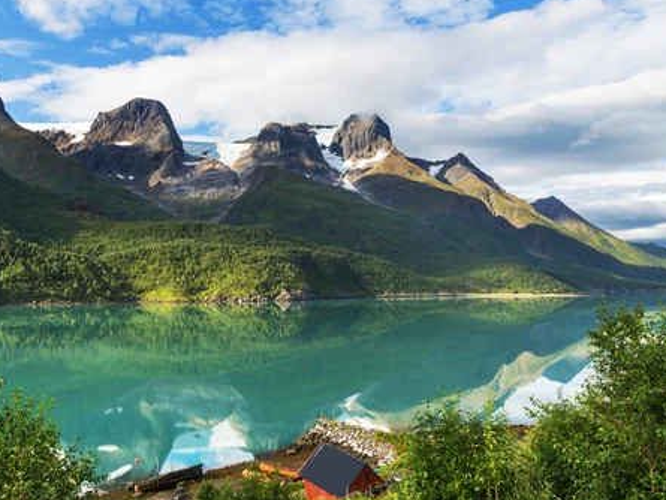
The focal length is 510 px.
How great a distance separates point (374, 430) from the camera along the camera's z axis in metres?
57.3

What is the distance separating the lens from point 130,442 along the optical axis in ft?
187

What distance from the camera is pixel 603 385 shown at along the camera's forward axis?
16.1 m

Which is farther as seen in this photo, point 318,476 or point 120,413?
point 120,413

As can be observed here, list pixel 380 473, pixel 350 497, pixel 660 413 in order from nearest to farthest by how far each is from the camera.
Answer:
pixel 660 413 → pixel 350 497 → pixel 380 473

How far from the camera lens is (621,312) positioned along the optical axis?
16623mm

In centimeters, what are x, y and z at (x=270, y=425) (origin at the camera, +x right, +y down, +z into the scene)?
(-769, 2195, 6344)

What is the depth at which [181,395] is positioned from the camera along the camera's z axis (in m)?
79.2

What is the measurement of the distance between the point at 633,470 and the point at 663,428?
1.70 meters

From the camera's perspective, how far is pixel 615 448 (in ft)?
46.3

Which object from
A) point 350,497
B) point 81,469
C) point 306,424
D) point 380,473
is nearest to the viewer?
point 81,469

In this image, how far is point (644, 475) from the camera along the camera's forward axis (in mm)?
13543

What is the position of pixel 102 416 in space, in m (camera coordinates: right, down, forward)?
(-28.92, 21.16, 65.91)

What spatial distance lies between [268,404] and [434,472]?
59.0 metres

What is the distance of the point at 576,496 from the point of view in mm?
14926

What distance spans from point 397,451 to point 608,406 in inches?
1446

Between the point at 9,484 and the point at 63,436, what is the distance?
5214 cm

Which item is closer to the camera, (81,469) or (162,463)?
(81,469)

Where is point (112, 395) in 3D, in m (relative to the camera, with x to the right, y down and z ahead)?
(-31.87, 21.38, 76.08)

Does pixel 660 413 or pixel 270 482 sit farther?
pixel 270 482

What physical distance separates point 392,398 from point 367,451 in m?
24.9

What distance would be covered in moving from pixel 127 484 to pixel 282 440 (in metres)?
17.4

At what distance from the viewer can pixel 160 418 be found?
68054 mm
